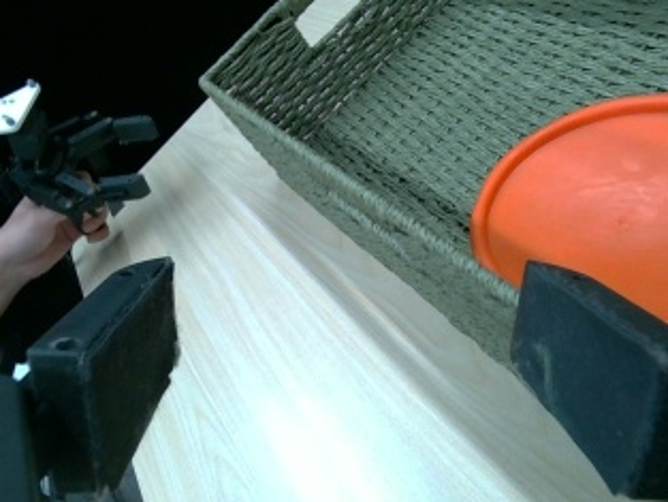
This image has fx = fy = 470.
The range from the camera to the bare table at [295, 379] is 31.9 centimeters.
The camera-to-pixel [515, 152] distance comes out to 29.4 centimeters.
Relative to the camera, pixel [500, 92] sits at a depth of 35.2 centimeters.
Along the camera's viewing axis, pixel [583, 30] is 34.2 centimeters out.
